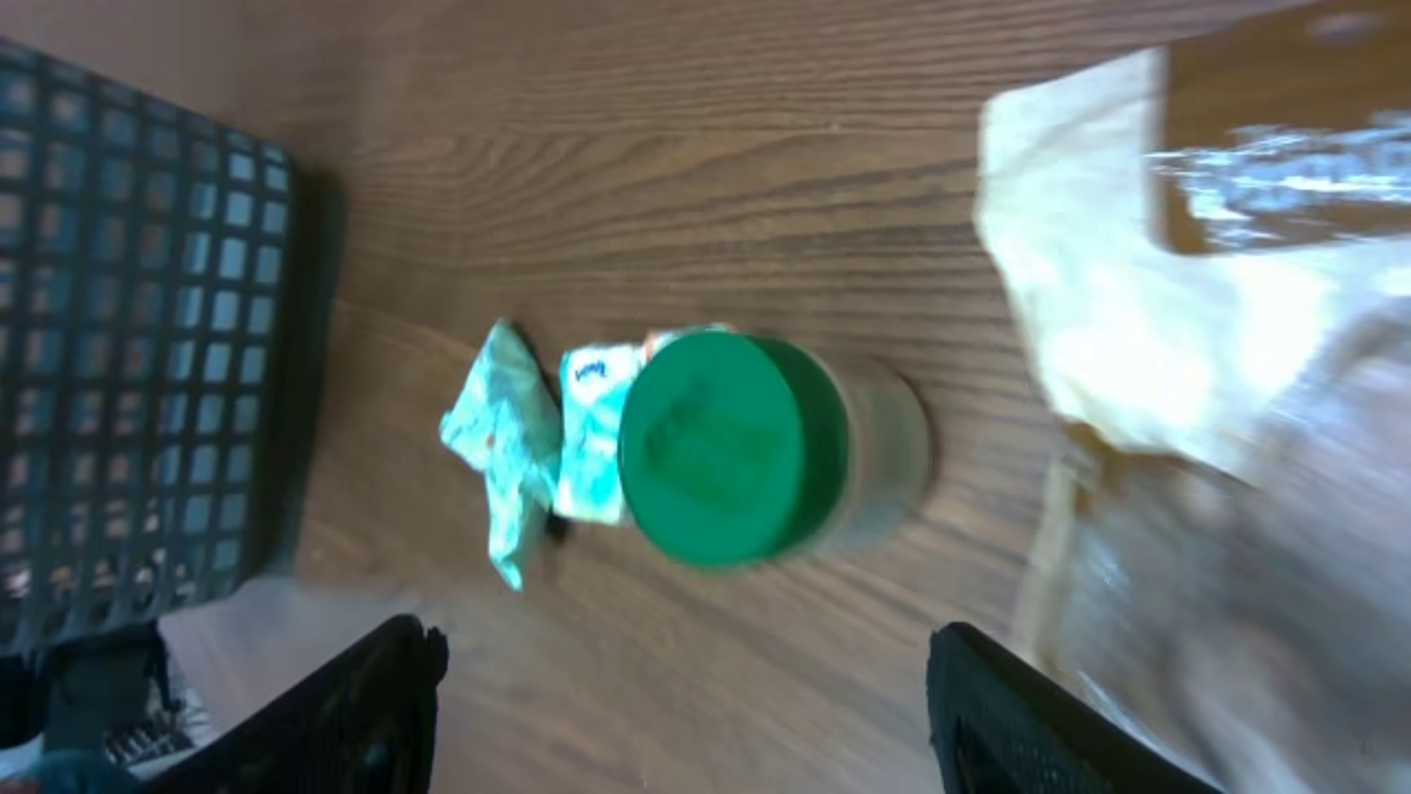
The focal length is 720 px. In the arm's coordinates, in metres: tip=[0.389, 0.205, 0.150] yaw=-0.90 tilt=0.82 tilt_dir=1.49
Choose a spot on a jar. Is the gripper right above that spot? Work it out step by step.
Jar: pixel (777, 433)
Spot straight below the gripper: (1022, 546)
Offset right in the image: about -0.036 m
Offset up in the image: about 0.034 m
Image right, in the arm's axes = (cos(yaw), sin(yaw)) = (cos(-0.90), sin(-0.90)) = (0.622, -0.783)
Image up, in the arm's axes = (-sin(yaw), cos(yaw)) = (0.783, 0.622)
Move = offset right * image right + offset up * image up = -0.036 * (0.622, -0.783) + 0.034 * (0.783, 0.622) = (0.004, 0.049) m
New position = tip + move = (0.389, 0.205) + (0.004, 0.049) = (0.393, 0.254) m
Length of the move = sqrt(0.004^2 + 0.049^2) = 0.049 m
Lined up (within 0.02 m)? 0.049 >= 0.02, so no
